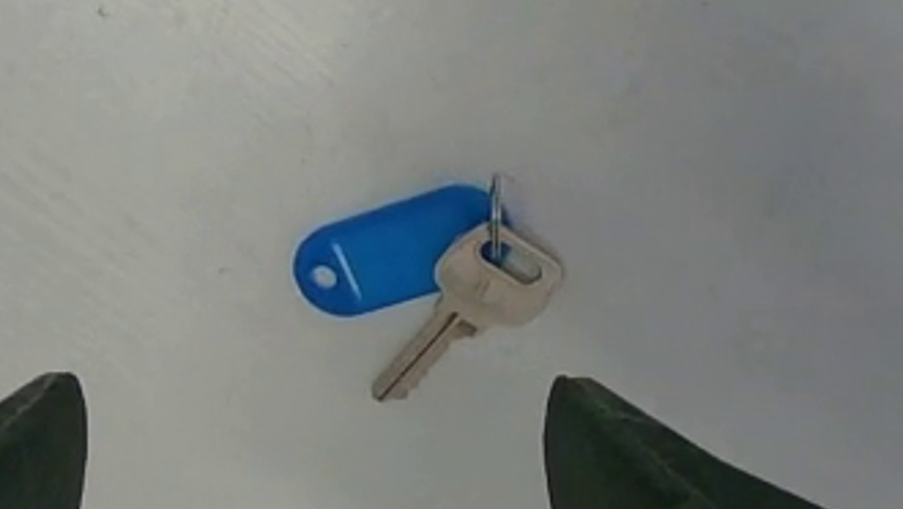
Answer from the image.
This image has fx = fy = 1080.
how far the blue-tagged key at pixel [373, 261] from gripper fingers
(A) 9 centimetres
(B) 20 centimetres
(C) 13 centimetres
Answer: (A) 9 centimetres
